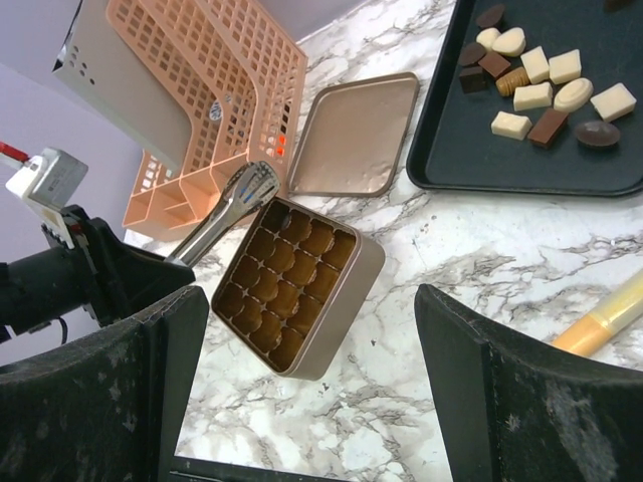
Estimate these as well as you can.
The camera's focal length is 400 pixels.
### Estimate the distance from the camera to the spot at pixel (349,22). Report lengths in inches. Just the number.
26.8

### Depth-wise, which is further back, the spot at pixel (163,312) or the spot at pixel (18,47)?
spot at pixel (18,47)

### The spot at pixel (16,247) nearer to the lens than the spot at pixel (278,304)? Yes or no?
No

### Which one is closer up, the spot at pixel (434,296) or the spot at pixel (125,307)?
spot at pixel (434,296)

